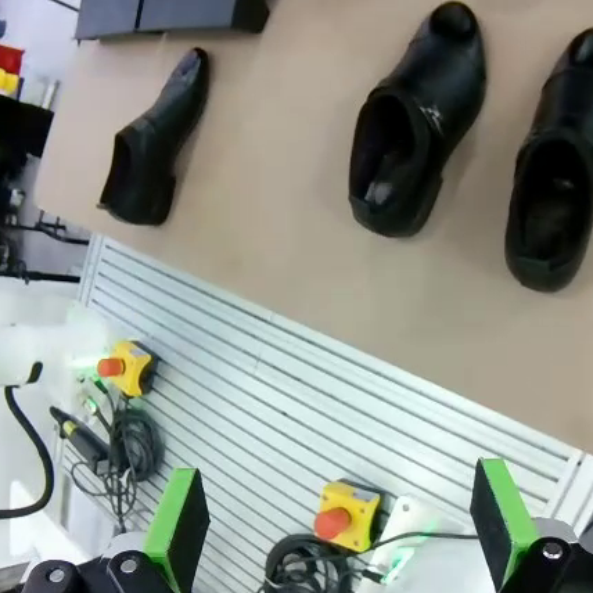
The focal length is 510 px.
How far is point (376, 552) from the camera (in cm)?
66.6
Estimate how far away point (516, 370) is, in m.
0.468
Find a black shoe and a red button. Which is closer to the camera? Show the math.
Black shoe: pixel (421, 110), depth ≈ 41.4 cm
Red button: pixel (333, 521), depth ≈ 62.1 cm
Compare the depths: 41.4 < 62.1
Closer to the camera: black shoe
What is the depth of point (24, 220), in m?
2.602
